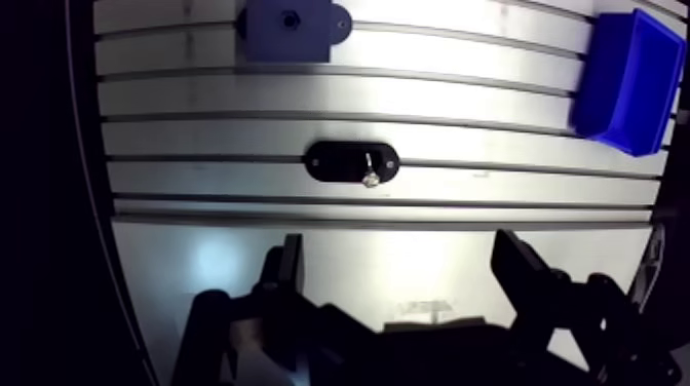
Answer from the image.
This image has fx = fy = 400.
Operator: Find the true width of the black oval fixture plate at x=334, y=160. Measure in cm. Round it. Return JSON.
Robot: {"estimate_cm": 4}
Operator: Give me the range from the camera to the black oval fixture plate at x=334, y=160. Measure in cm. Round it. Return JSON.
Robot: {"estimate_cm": 43}
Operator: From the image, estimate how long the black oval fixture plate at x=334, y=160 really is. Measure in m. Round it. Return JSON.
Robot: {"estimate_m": 0.11}
